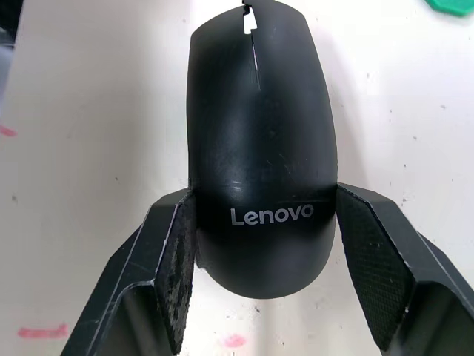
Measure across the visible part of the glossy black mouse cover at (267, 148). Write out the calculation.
Real size ≈ 5.2 cm
Edge pixels: (189, 151), (334, 146)
Size in the image = √((334 - 189)² + (151 - 146)²) = 145 px
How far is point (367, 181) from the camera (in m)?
0.15
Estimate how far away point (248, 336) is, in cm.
13.2
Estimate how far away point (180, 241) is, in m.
0.07
